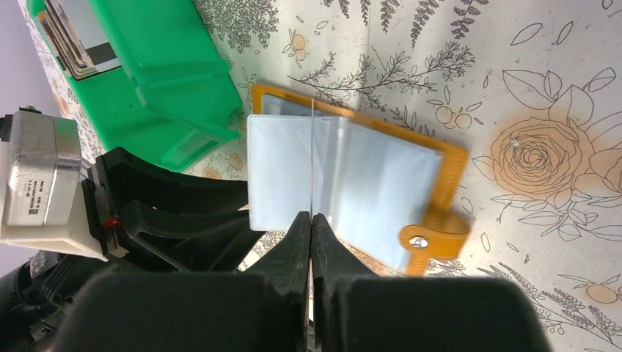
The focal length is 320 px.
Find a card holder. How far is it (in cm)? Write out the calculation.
Position in the image: (378, 180)
Edges: (249, 153), (456, 214)
Span in pixels = sqrt((456 - 249)**2 + (214 - 153)**2) = 216 px
True span ~ 12.9 cm
Distance = focal length * true span / span in pixels = 320 * 12.9 / 216 = 19.1 cm
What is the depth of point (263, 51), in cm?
23.0
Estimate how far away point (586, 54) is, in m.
0.13
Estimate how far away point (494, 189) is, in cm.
17.0
